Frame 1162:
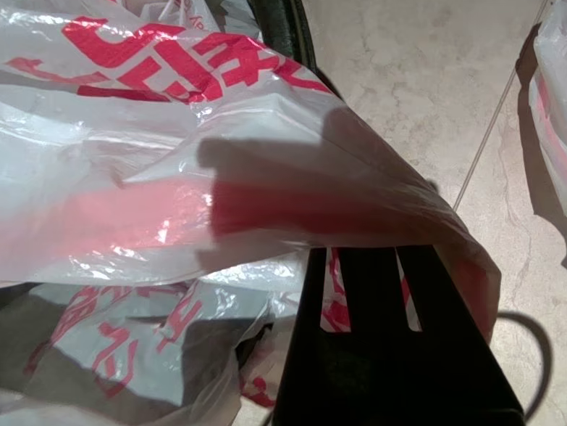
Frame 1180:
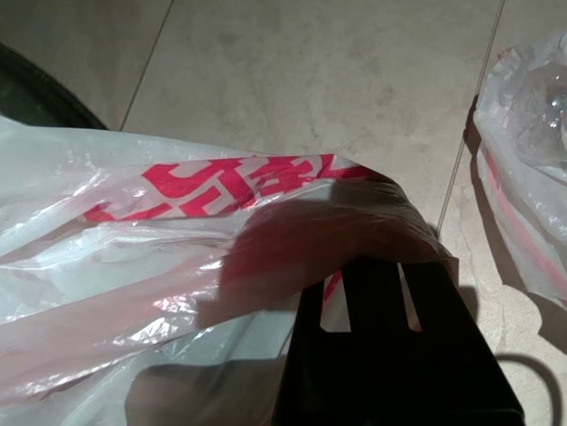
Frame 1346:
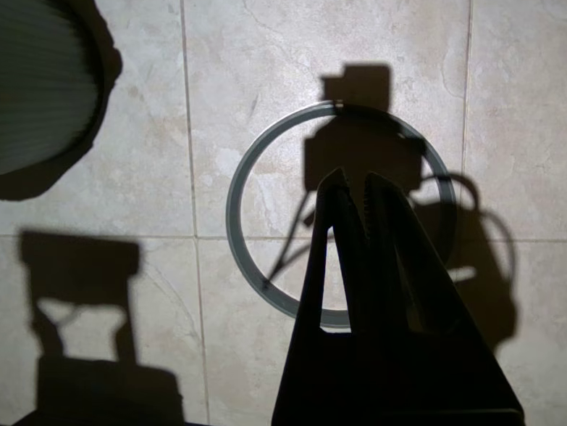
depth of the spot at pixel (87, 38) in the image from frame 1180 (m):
0.50
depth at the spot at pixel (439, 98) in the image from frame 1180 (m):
0.39
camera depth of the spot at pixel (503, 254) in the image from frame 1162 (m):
0.36
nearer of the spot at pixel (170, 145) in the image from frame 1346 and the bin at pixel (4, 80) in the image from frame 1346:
bin at pixel (4, 80) in the image from frame 1346
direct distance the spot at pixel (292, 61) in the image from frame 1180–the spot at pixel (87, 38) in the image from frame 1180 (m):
0.22
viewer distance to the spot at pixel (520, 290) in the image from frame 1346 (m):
0.52
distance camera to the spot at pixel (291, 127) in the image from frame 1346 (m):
0.52
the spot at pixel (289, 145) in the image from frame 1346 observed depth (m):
0.52
